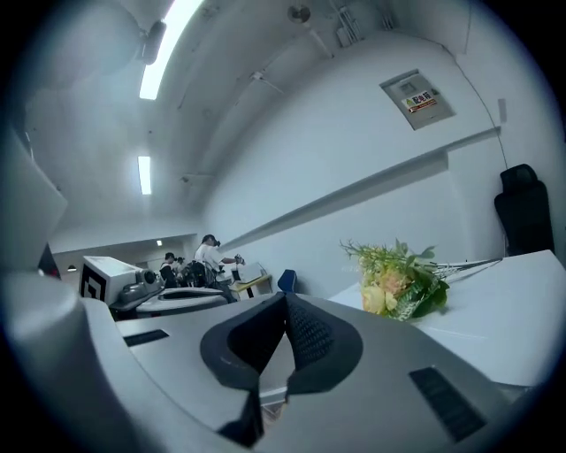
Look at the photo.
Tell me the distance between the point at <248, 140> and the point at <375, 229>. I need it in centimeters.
Around 215.2 cm.
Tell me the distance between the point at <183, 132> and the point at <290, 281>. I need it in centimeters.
Around 279.2 cm.
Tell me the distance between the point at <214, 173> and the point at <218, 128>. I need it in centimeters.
Around 119.9 cm.
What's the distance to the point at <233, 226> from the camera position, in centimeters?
Around 241.4 cm.
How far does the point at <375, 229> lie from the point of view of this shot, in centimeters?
Around 104.7 cm.
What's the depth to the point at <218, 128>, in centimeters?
Around 171.9 cm.
